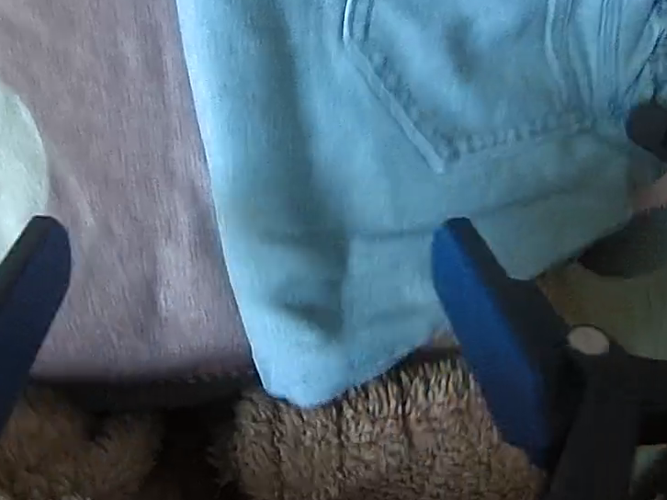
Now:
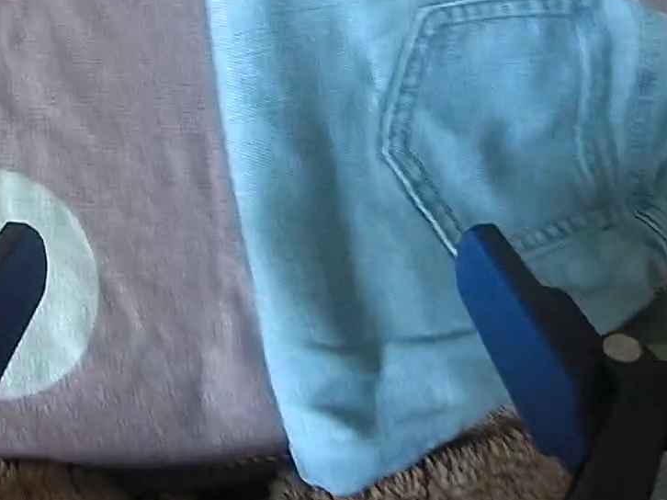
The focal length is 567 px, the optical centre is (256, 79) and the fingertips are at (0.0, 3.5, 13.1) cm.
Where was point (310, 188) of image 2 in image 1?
[268, 72]
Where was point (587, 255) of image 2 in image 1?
[563, 156]
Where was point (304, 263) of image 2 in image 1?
[262, 150]
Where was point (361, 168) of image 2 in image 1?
[321, 55]
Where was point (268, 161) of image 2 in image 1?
[224, 43]
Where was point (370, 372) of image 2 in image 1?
[335, 269]
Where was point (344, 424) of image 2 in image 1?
[309, 324]
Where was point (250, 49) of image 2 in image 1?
out of view
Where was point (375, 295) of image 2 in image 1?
[338, 185]
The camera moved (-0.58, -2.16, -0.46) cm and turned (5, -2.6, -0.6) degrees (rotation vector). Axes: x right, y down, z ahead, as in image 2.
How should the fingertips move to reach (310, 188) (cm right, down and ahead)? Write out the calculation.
Match in image 1: (268, 72)
Lens distortion: small
Corrected for the turn = (268, 72) rotated by (-5, 2.6, 0.6) degrees = (294, 122)
Disparity in y = 122 − 188 = -66 px
Pixels from centre = 122 − 79 = 43 px
Depth = (focal length × move down − pixels from centre × move ahead) / disparity = (567 × (-2.16) − 43 × (-0.46)) / (-66) = (-1224.72 − (-19.78)) / (-66) = -1204.94 / (-66) = 18.3 cm
Right of the camera = (x − centre x) × depth / focal length = (310 − 256) × 18.3 / 567 = 1.7 cm
Down from the camera = (y − centre y) × depth / focal length = (188 − 79) × 18.3 / 567 = 3.5 cm
From the fingertips = (right, down, depth) − fingertips = (1.7, 3.5, 18.3) − (0.0, 3.5, 13.1) = (1.7, 0.0, 5.2) cm
Would closing now pinch that exact spot? no
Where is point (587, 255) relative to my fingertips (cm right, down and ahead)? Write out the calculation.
Match in image 1: (563, 156)
Lens distortion: too large to triangulate
Estimated depth ≈ 18.9 cm
Right of the camera ≈ 13.1 cm
Down from the camera ≈ 7.0 cm
From the fingertips = (right, down, depth) − fingertips = (13.1, 7.0, 18.9) − (0.0, 3.5, 13.1) = (13.1, 3.5, 5.8) cm
Would closing now pinch that exact spot? no
